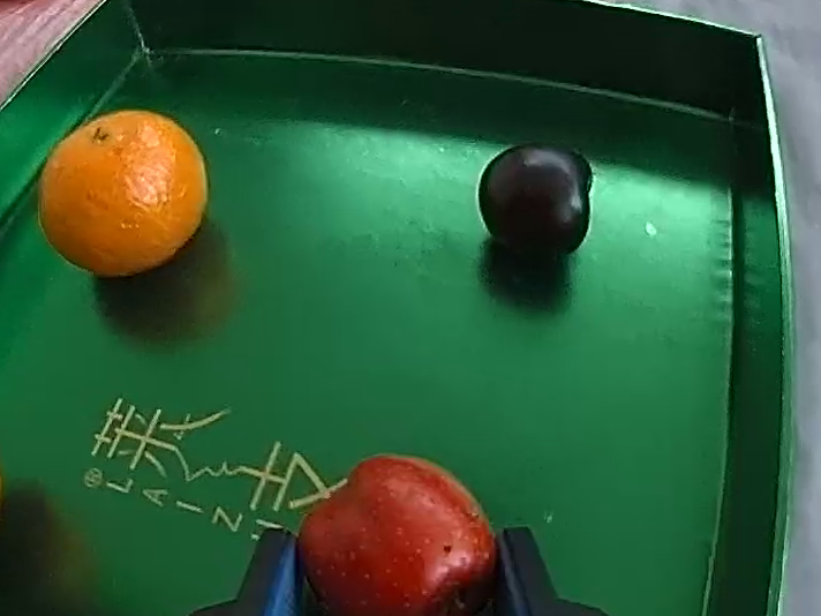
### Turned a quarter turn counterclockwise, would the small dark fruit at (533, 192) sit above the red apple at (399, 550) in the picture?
Yes

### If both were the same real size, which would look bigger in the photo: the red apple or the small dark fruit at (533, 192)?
The red apple

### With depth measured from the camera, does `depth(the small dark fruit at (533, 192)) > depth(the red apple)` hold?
Yes

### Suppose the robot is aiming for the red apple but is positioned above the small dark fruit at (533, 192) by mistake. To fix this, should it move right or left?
Left

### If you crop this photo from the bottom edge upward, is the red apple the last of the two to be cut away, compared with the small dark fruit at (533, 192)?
No

